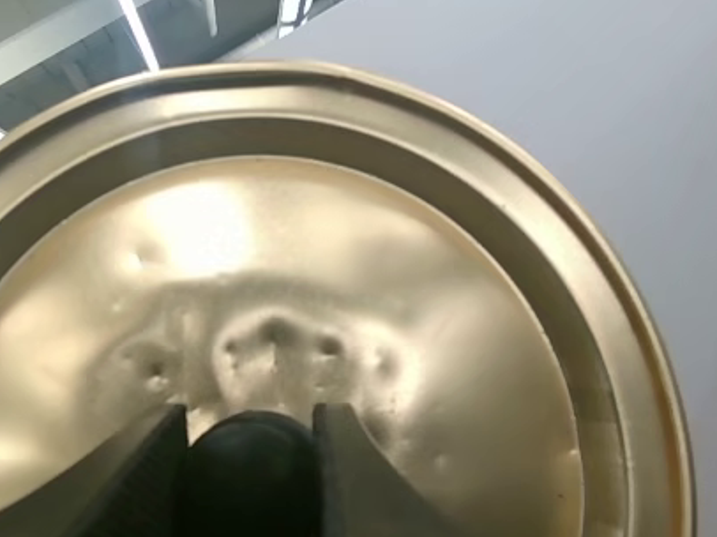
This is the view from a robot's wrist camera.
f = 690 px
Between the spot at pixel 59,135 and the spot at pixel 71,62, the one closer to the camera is the spot at pixel 59,135.
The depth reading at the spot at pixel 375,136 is 0.147 m.
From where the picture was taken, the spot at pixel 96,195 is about 0.148 m away.
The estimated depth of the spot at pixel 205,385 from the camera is 0.143 m.
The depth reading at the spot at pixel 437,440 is 0.144 m.
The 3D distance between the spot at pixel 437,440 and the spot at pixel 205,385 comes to 0.050 m.
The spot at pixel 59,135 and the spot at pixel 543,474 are 0.124 m apart.
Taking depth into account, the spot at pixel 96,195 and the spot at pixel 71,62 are 4.084 m apart.
